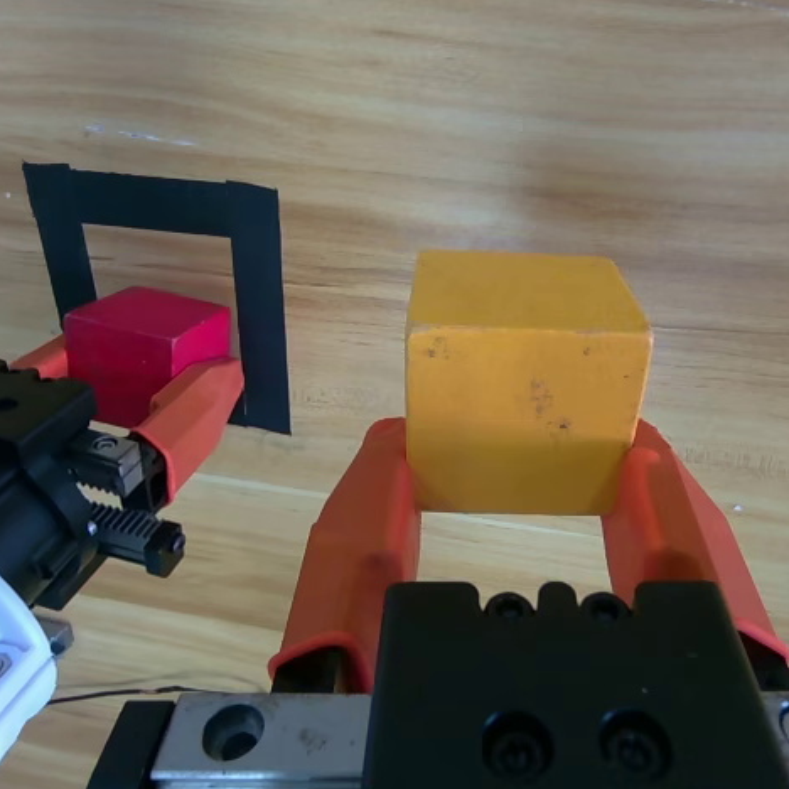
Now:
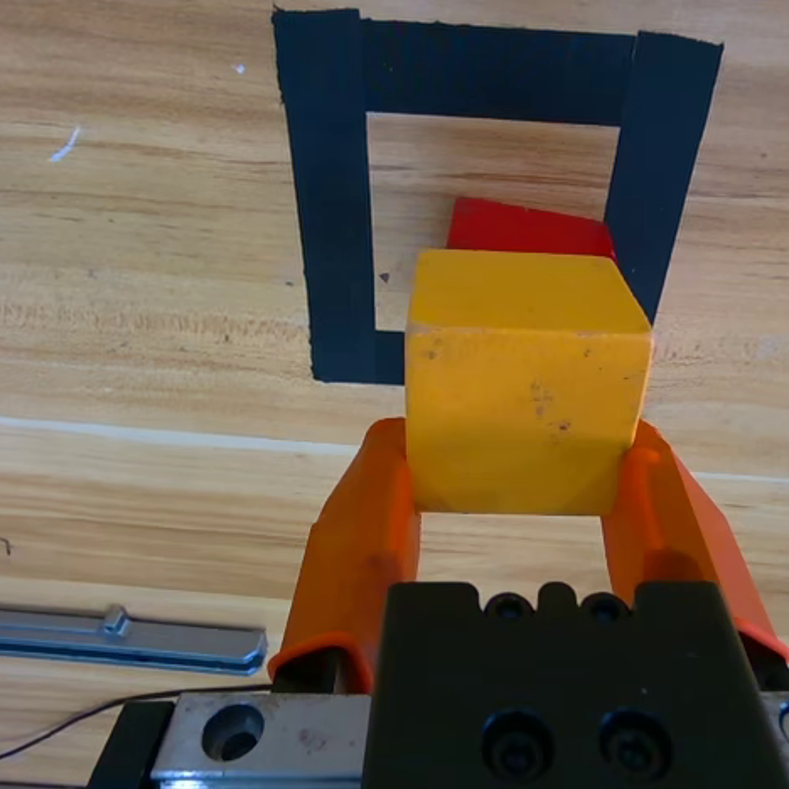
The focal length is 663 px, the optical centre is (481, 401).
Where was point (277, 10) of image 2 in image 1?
[24, 163]
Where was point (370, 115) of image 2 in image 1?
[84, 225]
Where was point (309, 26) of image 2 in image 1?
[43, 172]
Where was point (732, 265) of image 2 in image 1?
[326, 333]
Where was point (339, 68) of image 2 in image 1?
[63, 197]
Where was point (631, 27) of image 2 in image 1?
[221, 179]
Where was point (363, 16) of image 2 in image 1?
[71, 167]
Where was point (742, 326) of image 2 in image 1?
[347, 379]
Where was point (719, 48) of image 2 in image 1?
[274, 191]
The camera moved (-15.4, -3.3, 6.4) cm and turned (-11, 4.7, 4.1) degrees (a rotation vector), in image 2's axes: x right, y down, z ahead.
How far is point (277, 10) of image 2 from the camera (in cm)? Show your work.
Match in image 1: (24, 163)
Lens distortion: too large to triangulate
Depth by eye ≈ 14.9 cm
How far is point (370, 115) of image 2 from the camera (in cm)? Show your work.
Match in image 1: (84, 225)
Lens distortion: small
Without the rotation = (84, 225) rotated by (11, -4.7, -4.1) degrees = (-45, 100)
Disparity in x = -45 - 370 = -415 px
Pixels from centre = -45 - 481 = -526 px
Depth = (focal length × move right - pixels from centre × move ahead) / disparity = (663 × (-15.4) - (-526) × 6.4) / (-415) = (-10210.2 - (-3366.4)) / (-415) = -6843.8 / (-415) = 16.5 cm
